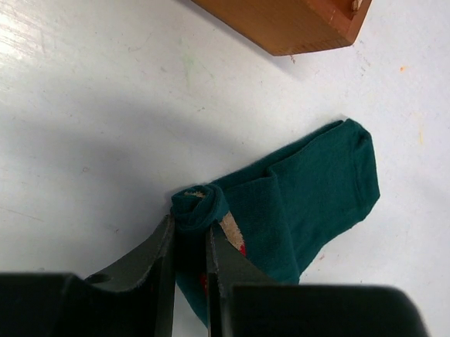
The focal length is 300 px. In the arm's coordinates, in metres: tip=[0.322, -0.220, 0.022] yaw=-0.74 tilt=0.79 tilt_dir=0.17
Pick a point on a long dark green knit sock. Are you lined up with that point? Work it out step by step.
Long dark green knit sock: pixel (305, 193)
Where the gripper would land if lowered vertically: (193, 223)
Error right in the image ≈ 0.085 m
Error up in the image ≈ 0.000 m
Image right, in the arm's axes = (cos(yaw), sin(yaw)) = (cos(-0.74), sin(-0.74)) = (0.738, -0.674)
Image up, in the arm's axes = (-sin(yaw), cos(yaw)) = (0.674, 0.738)
Move = error right * image right + error up * image up = 0.085 * (0.738, -0.674) + 0.000 * (0.674, 0.738) = (0.063, -0.057) m
Target = tip + move = (0.322, -0.220) + (0.063, -0.057) = (0.385, -0.277) m
Length of the move = sqrt(0.063^2 + (-0.057)^2) = 0.085 m
Lined up (within 0.02 m)? 0.085 >= 0.02, so no
